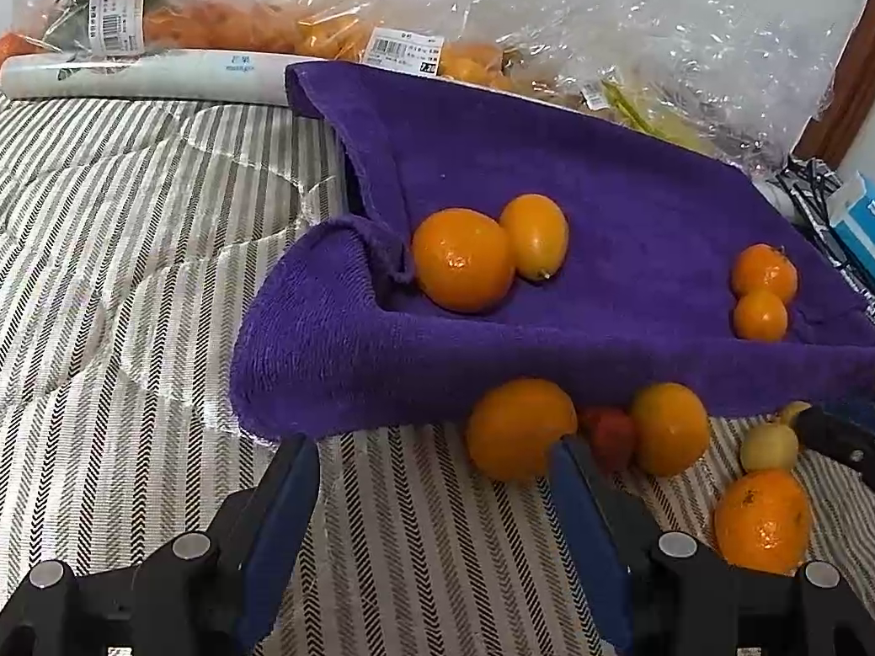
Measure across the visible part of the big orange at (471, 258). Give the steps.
Actual size ≈ 3.9 cm
Edges: (416, 268), (513, 252)
Size in the image = √((513 - 416)² + (268 - 252)²) = 98 px
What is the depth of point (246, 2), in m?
0.328
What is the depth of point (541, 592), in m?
0.137
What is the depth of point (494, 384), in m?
0.163
